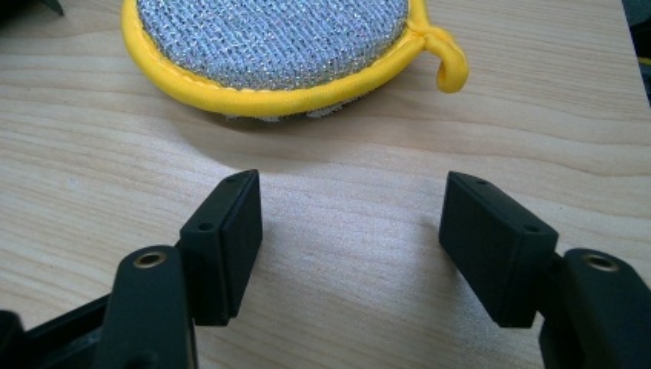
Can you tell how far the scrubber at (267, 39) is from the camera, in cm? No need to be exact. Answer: 11 cm
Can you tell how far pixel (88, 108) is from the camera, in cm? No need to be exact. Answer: 13 cm
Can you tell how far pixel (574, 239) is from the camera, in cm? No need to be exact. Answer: 11 cm
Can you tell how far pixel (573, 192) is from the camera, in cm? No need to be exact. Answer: 12 cm
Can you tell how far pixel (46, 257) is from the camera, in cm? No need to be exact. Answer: 11 cm
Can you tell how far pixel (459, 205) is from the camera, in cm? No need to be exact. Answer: 8 cm
